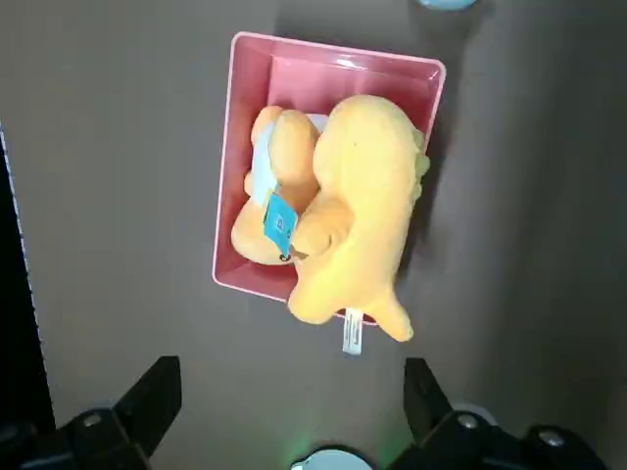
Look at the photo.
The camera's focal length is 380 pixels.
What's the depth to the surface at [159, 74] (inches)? The surface at [159, 74] sits about 22.4 in away.
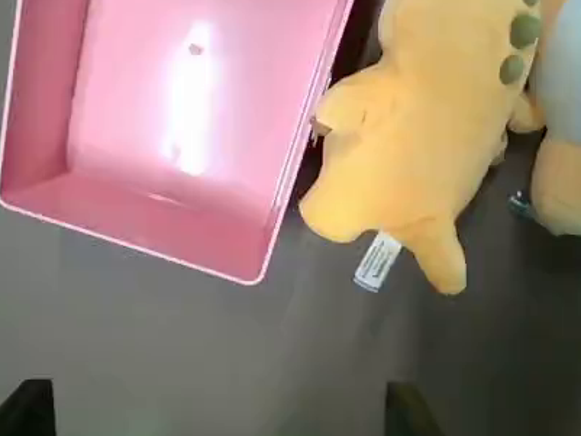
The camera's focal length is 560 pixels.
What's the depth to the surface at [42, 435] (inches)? The surface at [42, 435] sits about 5.2 in away.
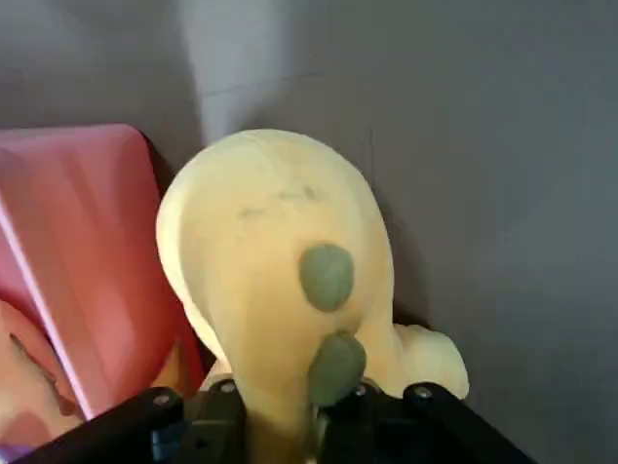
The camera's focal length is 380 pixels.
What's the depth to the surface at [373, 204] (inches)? The surface at [373, 204] sits about 7.1 in away.
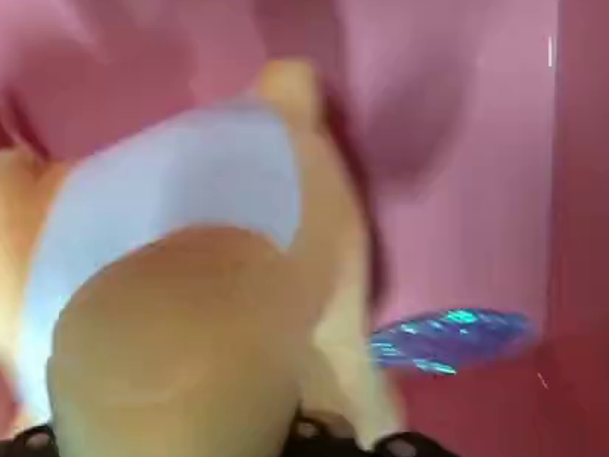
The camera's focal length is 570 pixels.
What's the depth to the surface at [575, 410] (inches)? The surface at [575, 410] sits about 11.9 in away.
